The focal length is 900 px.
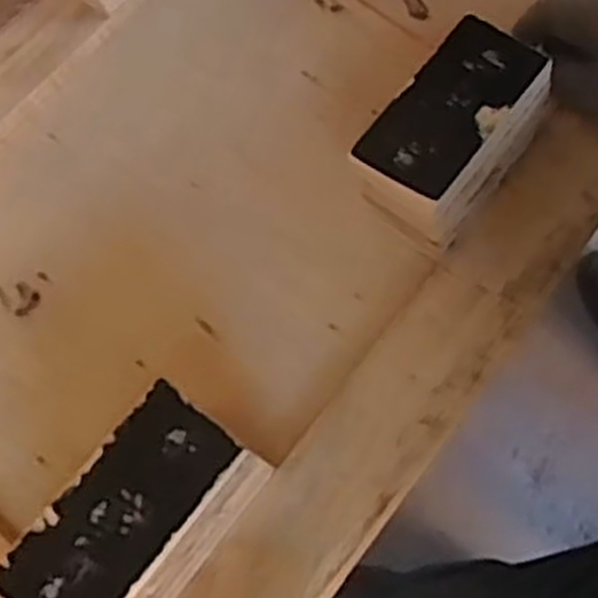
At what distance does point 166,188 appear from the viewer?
0.615 metres

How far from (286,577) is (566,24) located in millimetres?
358

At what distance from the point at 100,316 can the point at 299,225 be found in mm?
136

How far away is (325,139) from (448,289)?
145 millimetres

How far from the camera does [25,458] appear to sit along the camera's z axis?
22.21 inches

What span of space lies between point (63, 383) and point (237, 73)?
236mm

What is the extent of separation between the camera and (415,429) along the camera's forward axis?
518 millimetres

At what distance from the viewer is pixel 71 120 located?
63.0cm

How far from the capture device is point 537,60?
19.38 inches

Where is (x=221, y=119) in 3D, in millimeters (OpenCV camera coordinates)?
(-53, -125, 624)

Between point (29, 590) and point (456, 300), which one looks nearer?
point (29, 590)

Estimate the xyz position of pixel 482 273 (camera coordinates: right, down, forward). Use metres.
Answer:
(0.111, -0.016, 0.537)

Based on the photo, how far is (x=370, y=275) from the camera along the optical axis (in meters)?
0.563

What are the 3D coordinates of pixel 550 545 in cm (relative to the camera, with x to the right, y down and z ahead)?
(29.3, 28.0, 107.0)

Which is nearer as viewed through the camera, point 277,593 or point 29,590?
point 29,590

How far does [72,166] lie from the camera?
2.042ft

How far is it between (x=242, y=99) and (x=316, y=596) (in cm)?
32.2

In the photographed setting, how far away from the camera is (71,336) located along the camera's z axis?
1.930 ft

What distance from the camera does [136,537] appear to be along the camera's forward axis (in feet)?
1.487

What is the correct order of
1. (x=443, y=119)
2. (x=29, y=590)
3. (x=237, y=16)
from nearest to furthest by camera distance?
1. (x=29, y=590)
2. (x=443, y=119)
3. (x=237, y=16)

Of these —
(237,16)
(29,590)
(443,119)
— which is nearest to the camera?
(29,590)

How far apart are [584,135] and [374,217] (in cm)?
14.6
